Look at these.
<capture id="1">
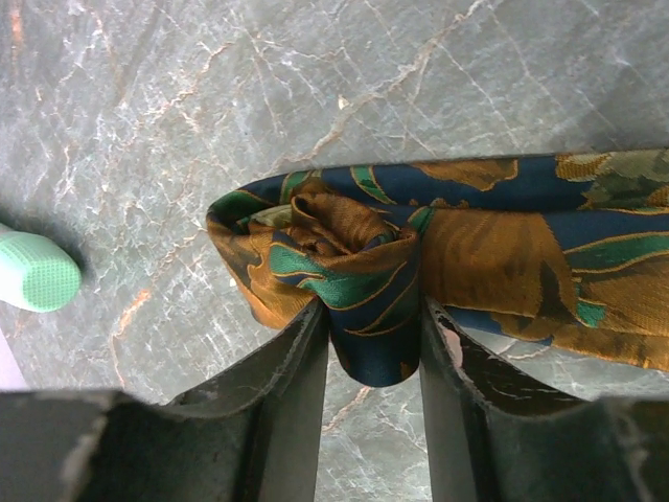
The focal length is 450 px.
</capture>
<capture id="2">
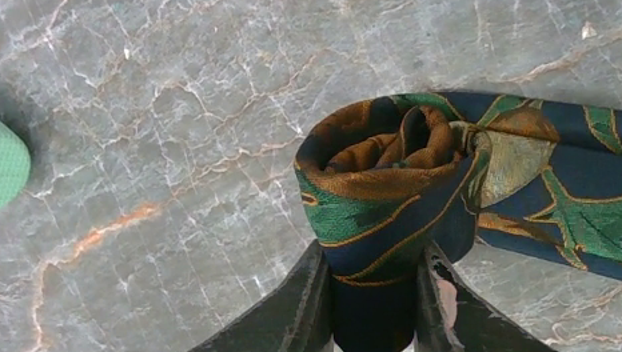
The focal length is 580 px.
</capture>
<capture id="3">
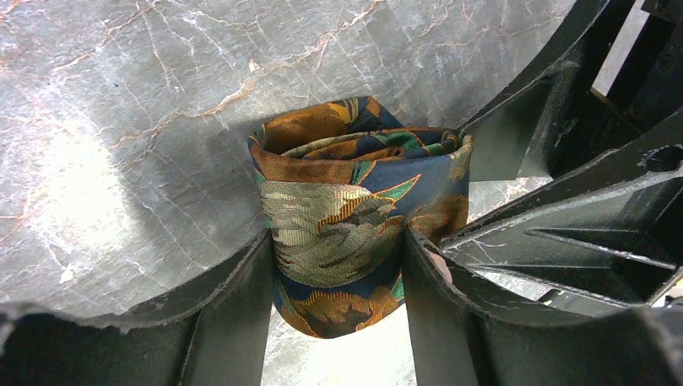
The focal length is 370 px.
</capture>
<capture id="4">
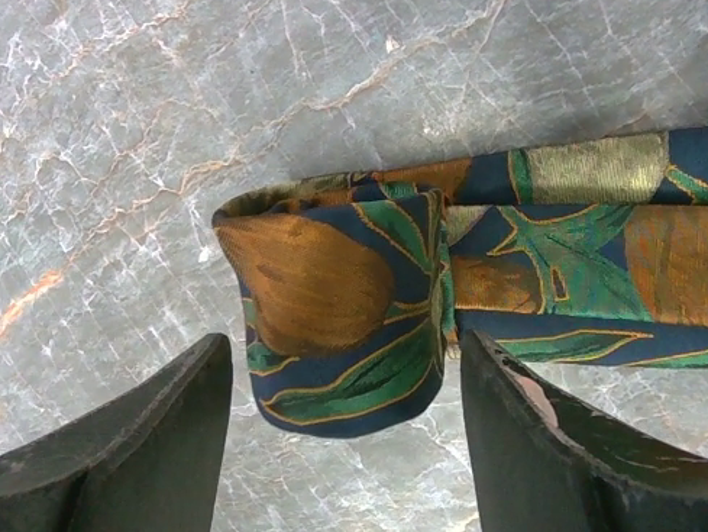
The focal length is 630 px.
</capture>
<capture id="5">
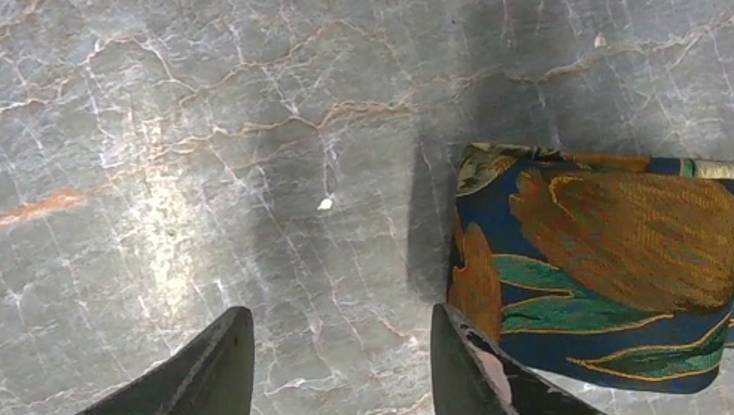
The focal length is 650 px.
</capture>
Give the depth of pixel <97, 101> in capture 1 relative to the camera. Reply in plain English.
Somewhere near 247 mm.
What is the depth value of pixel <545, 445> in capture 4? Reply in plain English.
It's roughly 83 mm from the lens.
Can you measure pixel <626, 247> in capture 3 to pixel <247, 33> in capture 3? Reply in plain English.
Looks like 164 mm.
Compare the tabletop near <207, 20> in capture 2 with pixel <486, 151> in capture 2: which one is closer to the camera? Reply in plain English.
Going with pixel <486, 151> in capture 2.
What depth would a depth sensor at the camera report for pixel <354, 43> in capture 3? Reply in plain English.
Looks like 166 mm.
